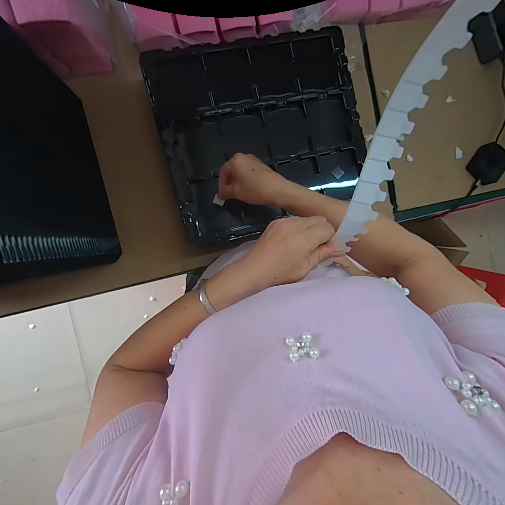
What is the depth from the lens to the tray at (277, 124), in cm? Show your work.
Opposite edges: (164, 152), (357, 112)
True size across the line of sight ≈ 35.5 cm
Size in the image = √((357 - 164)² + (152 - 112)²) = 197 px
Focal length ≈ 250 px
Distance = focal length × true size / size in the image = 250 × 35.5 / 197 = 45.1 cm
